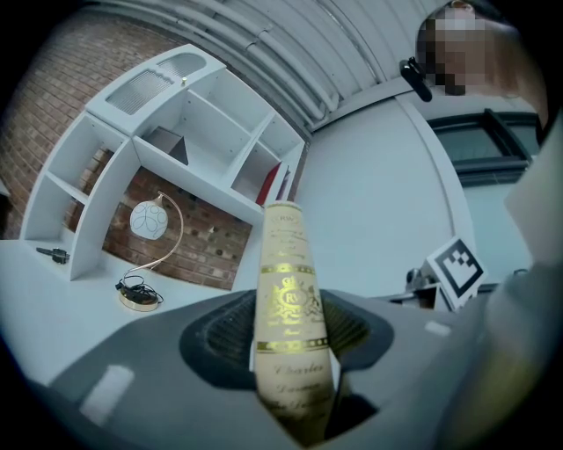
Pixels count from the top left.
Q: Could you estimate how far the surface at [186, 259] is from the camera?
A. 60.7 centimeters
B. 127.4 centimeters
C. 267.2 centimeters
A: A.
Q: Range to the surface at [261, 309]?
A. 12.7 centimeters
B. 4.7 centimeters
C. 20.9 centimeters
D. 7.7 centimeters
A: D.
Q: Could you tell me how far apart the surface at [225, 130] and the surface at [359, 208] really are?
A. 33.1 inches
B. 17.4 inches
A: A.
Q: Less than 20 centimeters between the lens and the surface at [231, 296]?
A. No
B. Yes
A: B.
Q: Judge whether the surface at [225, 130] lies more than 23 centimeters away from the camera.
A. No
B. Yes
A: B.
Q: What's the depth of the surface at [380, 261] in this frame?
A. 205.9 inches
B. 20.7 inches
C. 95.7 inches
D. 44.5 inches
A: B.
